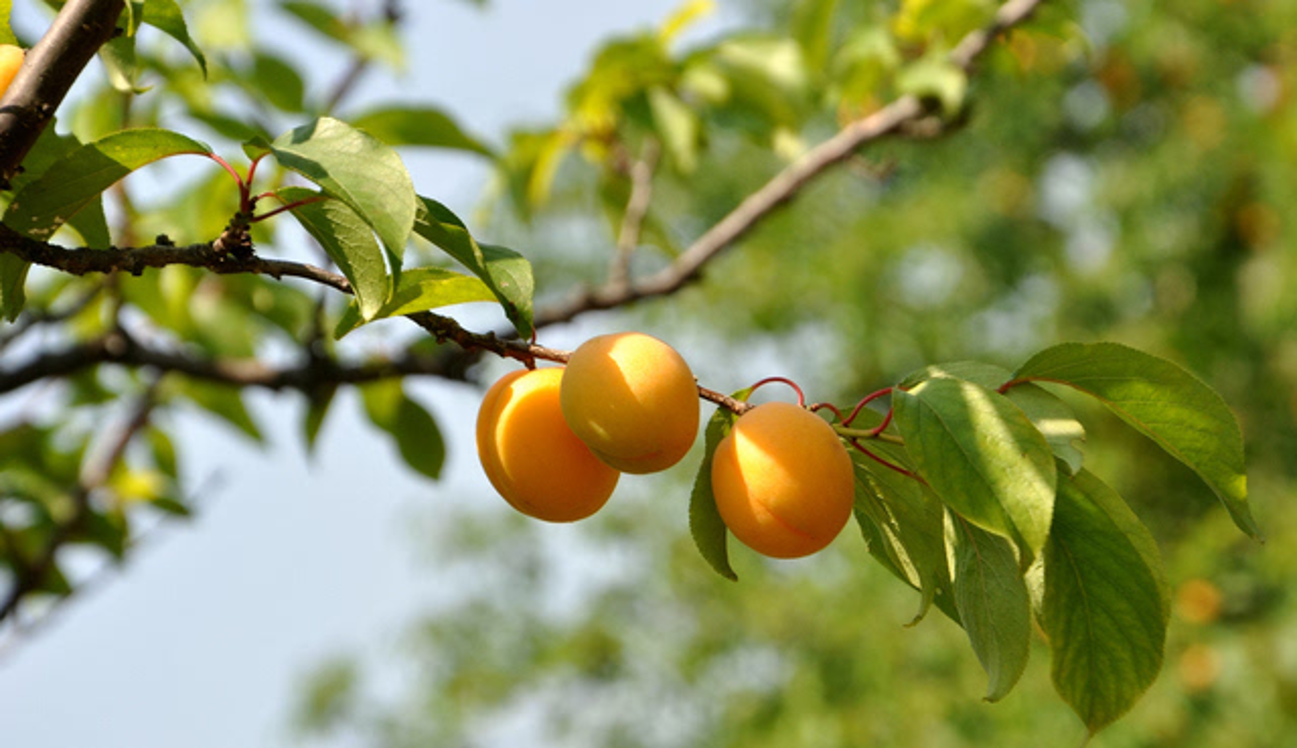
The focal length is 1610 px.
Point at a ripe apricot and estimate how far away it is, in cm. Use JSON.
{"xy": [540, 451], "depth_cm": 36.9}
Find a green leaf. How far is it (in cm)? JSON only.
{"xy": [1101, 603], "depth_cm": 35.5}
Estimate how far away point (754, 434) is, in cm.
35.5
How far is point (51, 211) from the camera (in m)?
0.35
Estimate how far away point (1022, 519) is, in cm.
32.2
